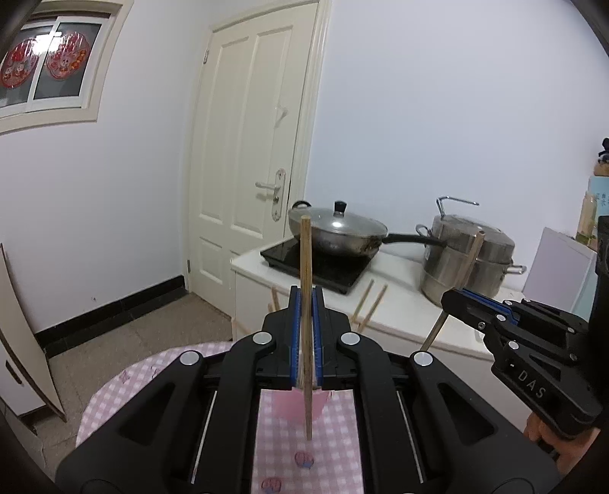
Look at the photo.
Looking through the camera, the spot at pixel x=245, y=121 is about 44 inches away.
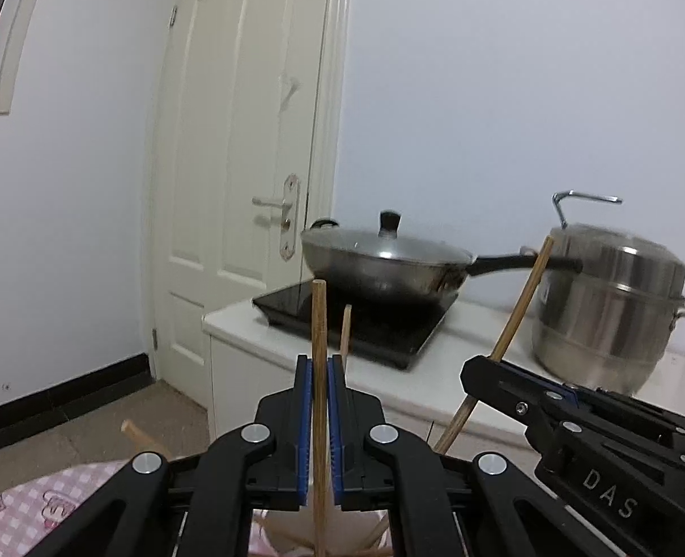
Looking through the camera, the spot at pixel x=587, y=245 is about 17 inches away.
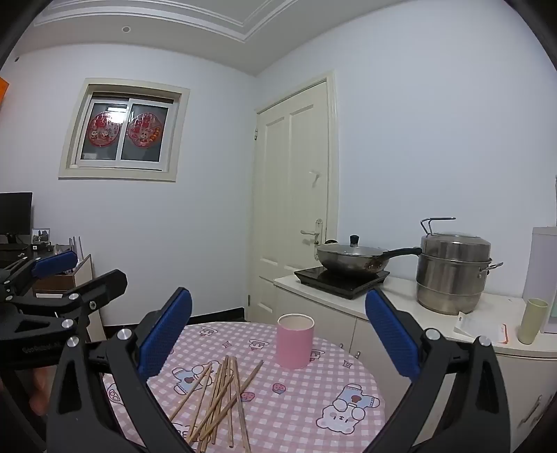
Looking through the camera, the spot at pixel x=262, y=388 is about 13 inches away.
